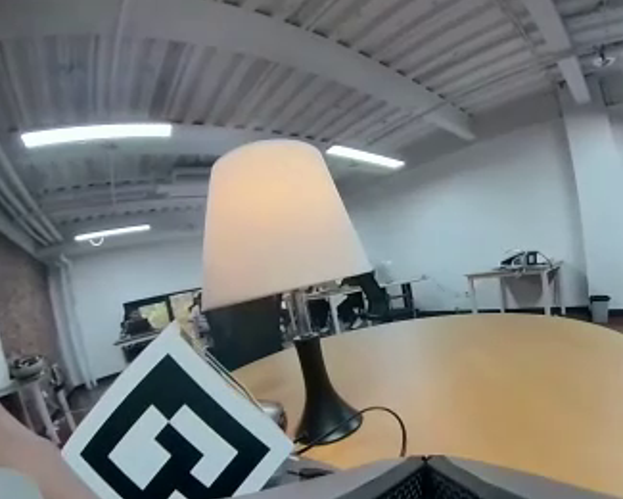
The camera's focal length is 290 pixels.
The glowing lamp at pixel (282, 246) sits 0.302 m from the camera.
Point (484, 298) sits 3.720 m from the camera.
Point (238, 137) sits 3.874 m from the camera.
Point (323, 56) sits 2.433 m from the camera.
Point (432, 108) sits 2.996 m from the camera.
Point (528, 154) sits 3.119 m from the camera.
